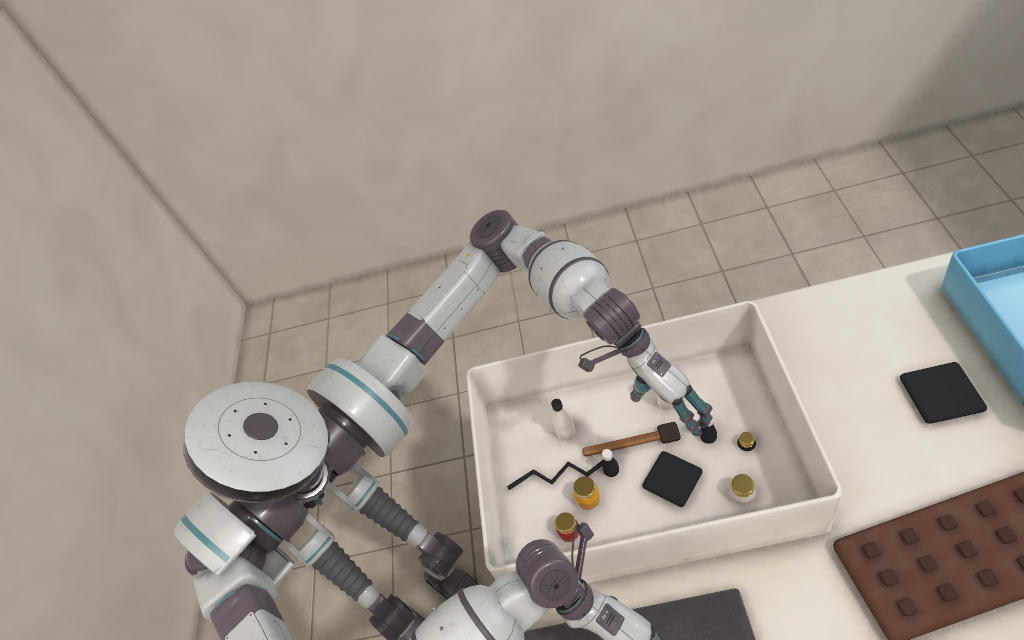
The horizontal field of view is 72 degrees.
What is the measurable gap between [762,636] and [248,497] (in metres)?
1.053

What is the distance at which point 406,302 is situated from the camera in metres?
3.341

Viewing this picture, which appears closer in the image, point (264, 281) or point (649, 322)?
point (649, 322)

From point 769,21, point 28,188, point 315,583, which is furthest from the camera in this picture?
point 769,21

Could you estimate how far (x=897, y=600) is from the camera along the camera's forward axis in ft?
4.613

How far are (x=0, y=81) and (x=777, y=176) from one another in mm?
3055

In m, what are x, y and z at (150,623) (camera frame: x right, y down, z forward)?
(-1.196, 1.004, 2.345)

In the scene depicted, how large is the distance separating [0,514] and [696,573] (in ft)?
5.895

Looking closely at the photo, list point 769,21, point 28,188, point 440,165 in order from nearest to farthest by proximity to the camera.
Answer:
point 28,188 → point 769,21 → point 440,165

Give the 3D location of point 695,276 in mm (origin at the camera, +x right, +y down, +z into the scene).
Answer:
(789, -187, 3048)

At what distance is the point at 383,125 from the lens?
9.476ft

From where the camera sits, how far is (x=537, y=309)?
10.281 feet

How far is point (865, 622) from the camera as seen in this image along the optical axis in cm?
142.9

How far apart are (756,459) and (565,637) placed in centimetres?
60.2

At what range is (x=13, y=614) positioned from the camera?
1851 mm

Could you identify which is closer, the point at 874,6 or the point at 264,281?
the point at 874,6

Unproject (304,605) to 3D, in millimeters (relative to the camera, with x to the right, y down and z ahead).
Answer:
(-742, 1021, 2536)

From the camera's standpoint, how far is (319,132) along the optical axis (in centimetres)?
287.6

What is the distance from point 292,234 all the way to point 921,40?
2.815 metres

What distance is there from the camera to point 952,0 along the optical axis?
2.782 m

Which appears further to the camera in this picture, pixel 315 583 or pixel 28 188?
pixel 315 583

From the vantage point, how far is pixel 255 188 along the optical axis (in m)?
3.045

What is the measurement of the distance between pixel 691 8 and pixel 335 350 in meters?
2.069
